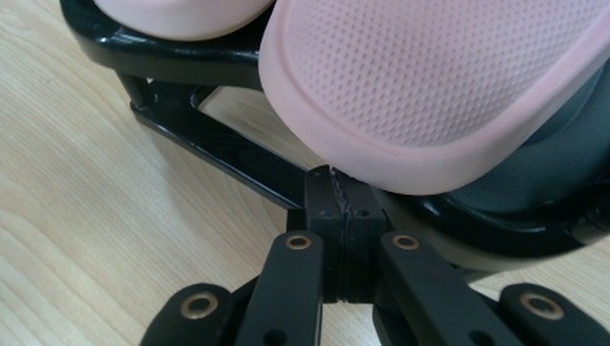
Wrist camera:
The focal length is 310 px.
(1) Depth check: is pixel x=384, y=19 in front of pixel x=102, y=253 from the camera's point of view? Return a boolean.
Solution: True
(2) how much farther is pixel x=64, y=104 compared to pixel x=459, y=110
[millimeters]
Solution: About 151 millimetres
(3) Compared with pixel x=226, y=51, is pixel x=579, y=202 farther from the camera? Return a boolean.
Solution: False
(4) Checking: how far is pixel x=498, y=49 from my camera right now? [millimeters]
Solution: About 97 millimetres
